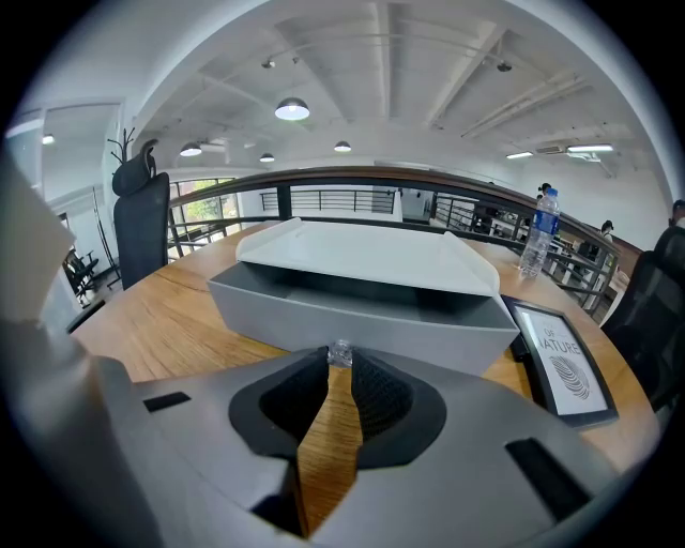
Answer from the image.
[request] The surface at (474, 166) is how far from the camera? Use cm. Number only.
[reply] 389.7
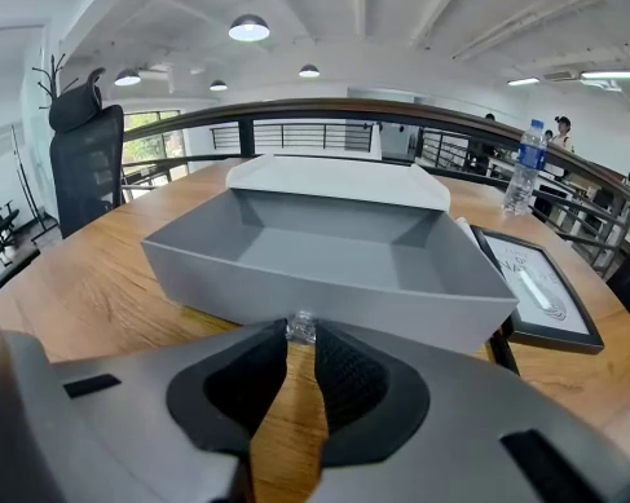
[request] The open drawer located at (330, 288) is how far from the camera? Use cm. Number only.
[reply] 10.9
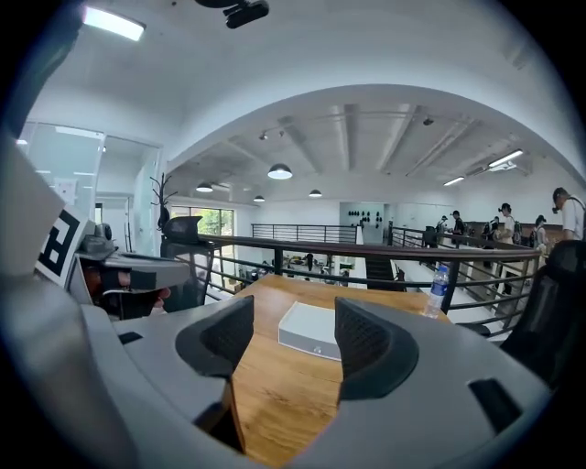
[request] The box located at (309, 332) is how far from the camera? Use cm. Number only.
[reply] 33.9
